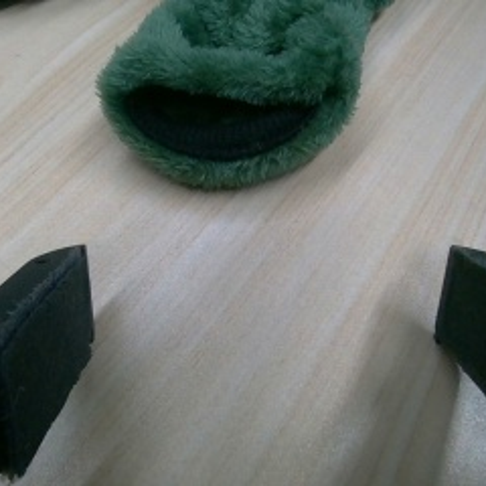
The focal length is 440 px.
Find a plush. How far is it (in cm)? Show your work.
Position in the image: (231, 77)
Endpoints: (100, 95), (357, 95)
Size in pixels = 357 - 100 = 257 px
Physical size: about 6.5 cm
Depth = focal length * physical size / size in pixels = 440 * 6.5 / 257 = 11.1 cm
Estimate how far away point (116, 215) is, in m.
0.118
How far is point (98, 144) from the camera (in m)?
0.129
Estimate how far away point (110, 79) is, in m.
0.106
